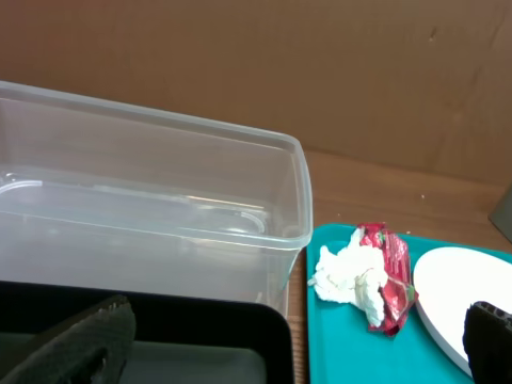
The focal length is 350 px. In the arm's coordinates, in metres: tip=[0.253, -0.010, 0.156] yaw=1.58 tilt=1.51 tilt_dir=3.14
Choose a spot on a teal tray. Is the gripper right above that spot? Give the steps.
Teal tray: at (355, 355)
Where the gripper would land: below the picture
Offset right in the picture ≈ 0.086 m
Offset up in the picture ≈ 0.113 m
Picture right, in the arm's axes = (cos(yaw), sin(yaw)) = (cos(1.58), sin(1.58)) = (-0.009, 1.000)
Picture up, in the arm's axes = (-sin(yaw), cos(yaw)) = (-1.000, -0.009)
Move = offset right × picture right + offset up × picture up = 0.086 × (-0.009, 1.000) + 0.113 × (-1.000, -0.009) = (-0.114, 0.085) m
Target = tip + move = (0.253, -0.010) + (-0.114, 0.085) = (0.139, 0.075) m
Length of the move = √((-0.114)² + 0.085²) = 0.142 m
Lined up (within 0.02 m)? 0.142 ≥ 0.02, so no
